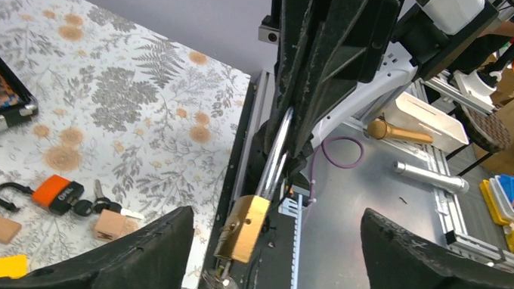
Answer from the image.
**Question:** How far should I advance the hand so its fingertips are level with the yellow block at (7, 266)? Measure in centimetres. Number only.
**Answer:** 6.9

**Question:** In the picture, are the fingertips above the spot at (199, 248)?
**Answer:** yes

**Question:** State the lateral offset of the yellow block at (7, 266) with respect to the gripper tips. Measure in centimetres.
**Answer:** 30.2 left

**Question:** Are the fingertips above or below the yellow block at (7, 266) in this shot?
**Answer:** above

